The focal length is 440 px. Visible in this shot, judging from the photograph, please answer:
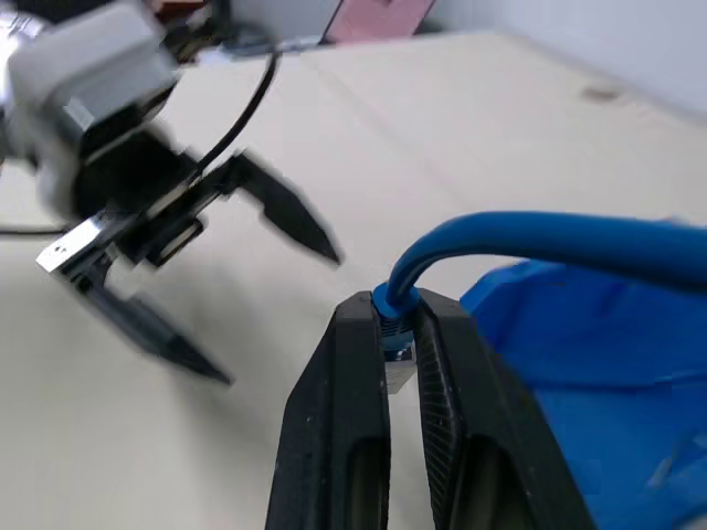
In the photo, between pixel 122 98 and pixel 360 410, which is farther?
pixel 122 98

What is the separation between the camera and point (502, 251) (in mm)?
61

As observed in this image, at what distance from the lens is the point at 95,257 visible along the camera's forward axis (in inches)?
6.93

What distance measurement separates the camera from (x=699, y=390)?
251 millimetres

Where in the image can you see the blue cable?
[519,236]

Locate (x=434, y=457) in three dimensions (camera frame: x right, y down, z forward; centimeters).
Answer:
(1.4, 3.0, 6.7)

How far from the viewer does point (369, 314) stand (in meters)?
0.082

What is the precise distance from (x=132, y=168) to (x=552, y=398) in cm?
24.6

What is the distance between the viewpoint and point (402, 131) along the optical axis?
48.2 cm

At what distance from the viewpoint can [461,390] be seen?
0.208ft

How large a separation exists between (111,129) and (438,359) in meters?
0.130

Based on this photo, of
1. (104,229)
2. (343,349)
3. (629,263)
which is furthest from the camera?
(104,229)

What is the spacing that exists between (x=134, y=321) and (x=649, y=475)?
0.851ft

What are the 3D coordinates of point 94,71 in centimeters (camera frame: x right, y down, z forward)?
(-7.2, -5.6, 12.3)

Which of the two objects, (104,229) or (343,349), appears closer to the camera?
(343,349)

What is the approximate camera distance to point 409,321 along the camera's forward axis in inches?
3.64

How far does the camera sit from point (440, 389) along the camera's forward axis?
0.067 meters

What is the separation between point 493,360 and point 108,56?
5.14 inches
